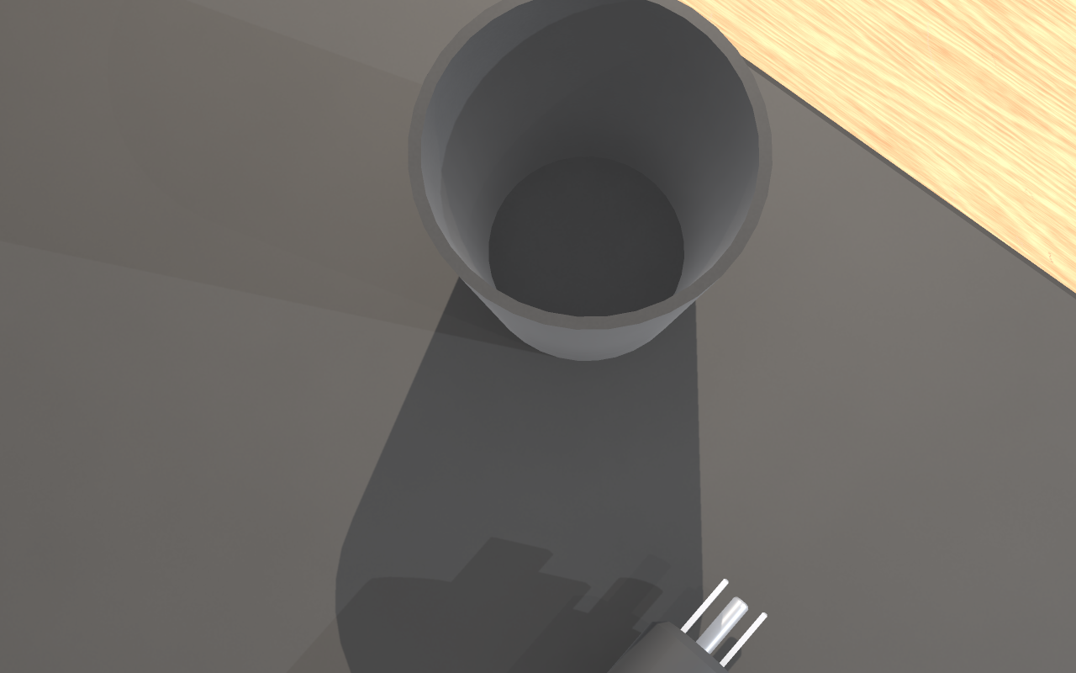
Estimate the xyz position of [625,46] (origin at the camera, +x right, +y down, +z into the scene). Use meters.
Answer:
(0.021, -0.070, 0.584)

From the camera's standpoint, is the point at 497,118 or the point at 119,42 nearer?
the point at 497,118

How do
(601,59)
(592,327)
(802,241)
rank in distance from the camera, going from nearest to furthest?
(592,327)
(601,59)
(802,241)

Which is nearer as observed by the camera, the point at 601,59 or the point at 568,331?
the point at 568,331

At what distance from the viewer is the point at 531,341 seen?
0.62 metres

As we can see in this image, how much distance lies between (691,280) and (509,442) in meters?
0.07

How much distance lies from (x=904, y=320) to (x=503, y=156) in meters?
0.12

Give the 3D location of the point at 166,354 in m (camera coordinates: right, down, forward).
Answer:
(-0.099, 0.005, 0.645)

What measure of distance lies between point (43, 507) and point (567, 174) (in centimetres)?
16.5

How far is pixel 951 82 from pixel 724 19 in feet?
0.45

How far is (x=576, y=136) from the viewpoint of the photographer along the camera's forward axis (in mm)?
638

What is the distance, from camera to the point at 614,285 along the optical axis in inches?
25.31

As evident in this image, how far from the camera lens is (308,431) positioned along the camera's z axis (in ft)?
2.10

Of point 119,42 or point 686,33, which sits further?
point 119,42

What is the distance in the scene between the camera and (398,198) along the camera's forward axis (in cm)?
65.3

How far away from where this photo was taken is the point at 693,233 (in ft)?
2.07

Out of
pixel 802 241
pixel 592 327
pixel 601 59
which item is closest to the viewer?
pixel 592 327

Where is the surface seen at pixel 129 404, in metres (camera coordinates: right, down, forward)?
(-0.108, 0.018, 0.642)

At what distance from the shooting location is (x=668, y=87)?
0.59 m

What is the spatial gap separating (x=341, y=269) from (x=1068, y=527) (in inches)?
8.04

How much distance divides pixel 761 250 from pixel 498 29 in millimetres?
119

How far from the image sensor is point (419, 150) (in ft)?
1.81

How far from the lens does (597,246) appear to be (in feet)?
2.12
